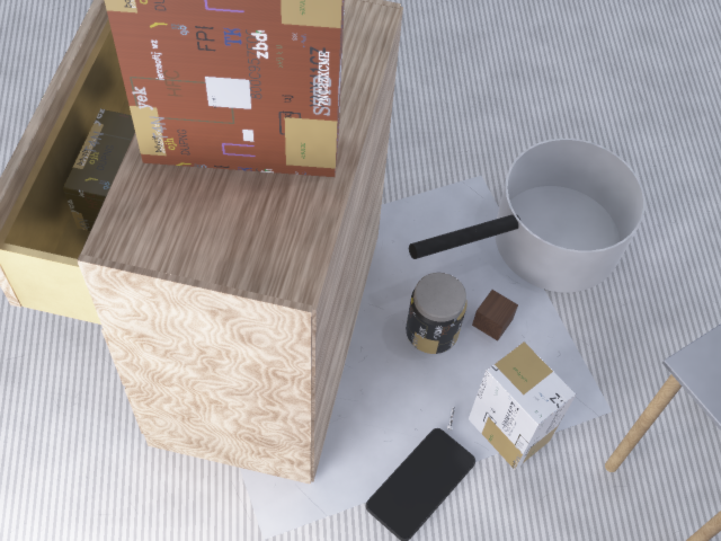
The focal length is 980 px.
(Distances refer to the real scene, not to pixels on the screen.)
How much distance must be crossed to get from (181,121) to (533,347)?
2.265 feet

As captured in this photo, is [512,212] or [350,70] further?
[512,212]

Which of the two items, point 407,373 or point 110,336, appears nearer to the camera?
point 110,336

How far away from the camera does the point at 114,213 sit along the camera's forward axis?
36.46 inches

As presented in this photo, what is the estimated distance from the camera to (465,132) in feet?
5.236

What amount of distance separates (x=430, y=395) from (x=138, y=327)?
1.632 ft

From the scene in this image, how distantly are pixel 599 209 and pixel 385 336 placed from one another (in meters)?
0.406

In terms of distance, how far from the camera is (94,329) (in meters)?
1.381

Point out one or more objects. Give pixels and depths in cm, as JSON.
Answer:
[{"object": "pot", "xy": [561, 212], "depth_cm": 151.6}, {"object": "phone", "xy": [420, 484], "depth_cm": 127.6}, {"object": "box", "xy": [519, 405], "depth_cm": 117.9}, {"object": "cube", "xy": [495, 315], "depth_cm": 137.1}]

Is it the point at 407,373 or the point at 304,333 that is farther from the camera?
the point at 407,373

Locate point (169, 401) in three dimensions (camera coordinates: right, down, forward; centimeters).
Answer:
(-22.3, 15.3, 114.3)

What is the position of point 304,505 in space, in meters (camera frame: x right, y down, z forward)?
(-0.072, 0.303, 1.263)

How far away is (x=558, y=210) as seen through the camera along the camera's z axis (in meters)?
1.518

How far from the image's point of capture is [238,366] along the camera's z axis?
1.015 m

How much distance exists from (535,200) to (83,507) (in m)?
0.798

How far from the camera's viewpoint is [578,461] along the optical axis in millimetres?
1312

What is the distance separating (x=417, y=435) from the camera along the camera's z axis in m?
1.319

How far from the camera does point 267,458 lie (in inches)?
48.43
